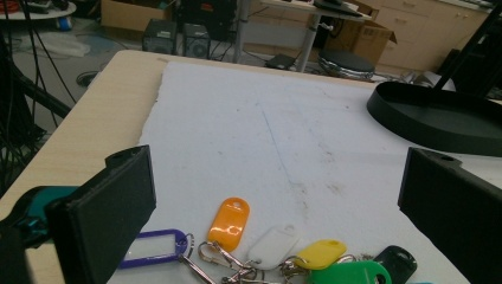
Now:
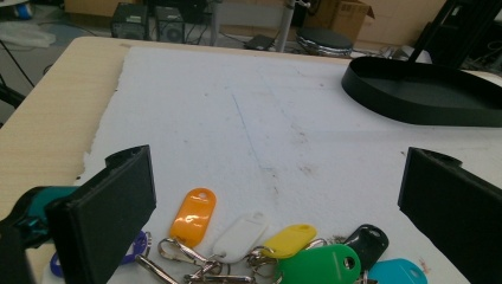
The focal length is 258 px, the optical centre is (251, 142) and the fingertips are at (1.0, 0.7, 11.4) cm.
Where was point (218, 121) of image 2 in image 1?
[249, 135]
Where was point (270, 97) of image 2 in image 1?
[298, 116]
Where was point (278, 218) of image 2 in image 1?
[308, 232]
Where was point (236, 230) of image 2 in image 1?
[269, 239]
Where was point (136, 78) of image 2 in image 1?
[174, 91]
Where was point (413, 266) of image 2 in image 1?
out of view
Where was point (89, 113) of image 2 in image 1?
[131, 120]
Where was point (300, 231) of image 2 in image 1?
[329, 246]
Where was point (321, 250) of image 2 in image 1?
[352, 265]
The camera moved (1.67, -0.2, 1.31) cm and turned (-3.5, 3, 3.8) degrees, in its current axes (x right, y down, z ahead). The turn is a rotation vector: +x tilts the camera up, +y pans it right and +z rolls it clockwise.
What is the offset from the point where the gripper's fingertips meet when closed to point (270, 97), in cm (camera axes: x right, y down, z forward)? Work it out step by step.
Match in image 1: (298, 116)
Lens distortion: small
Corrected for the turn = (298, 116) rotated by (3.5, -3, -3.8) degrees = (282, 98)
Disparity in x = 282 - 270 = 12 px
Pixels from centre = 282 - 251 = 31 px
Depth = (focal length × move right - pixels from centre × move ahead) / disparity = (258 × 1.67 - 31 × 1.31) / 12 = (430.86 - 40.61) / 12 = 390.25 / 12 = 32.5 cm
Right of the camera = (x - centre x) × depth / focal length = (270 - 251) × 32.5 / 258 = 2.4 cm
Down from the camera = (y - centre y) × depth / focal length = (97 - 142) × 32.5 / 258 = -5.7 cm
From the fingertips = (right, down, depth) - fingertips = (2.4, -5.7, 32.5) - (1.0, 0.7, 11.4) = (1.4, -6.4, 21.1) cm
Is that point where the fingertips would close? no
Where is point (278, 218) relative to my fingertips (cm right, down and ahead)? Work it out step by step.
Match in image 1: (308, 232)
Lens distortion: small
Corrected for the turn = (308, 232) rotated by (3.5, -3, -3.8) degrees = (298, 210)
Disparity in x = 298 - 278 = 20 px
Pixels from centre = 298 - 251 = 47 px
Depth = (focal length × move right - pixels from centre × move ahead) / disparity = (258 × 1.67 - 47 × 1.31) / 20 = (430.86 - 61.57) / 20 = 369.29 / 20 = 18.5 cm
Right of the camera = (x - centre x) × depth / focal length = (278 - 251) × 18.5 / 258 = 1.9 cm
Down from the camera = (y - centre y) × depth / focal length = (218 - 142) × 18.5 / 258 = 5.4 cm
From the fingertips = (right, down, depth) - fingertips = (1.9, 5.4, 18.5) - (1.0, 0.7, 11.4) = (0.9, 4.7, 7.1) cm
Is that point where the fingertips would close? no
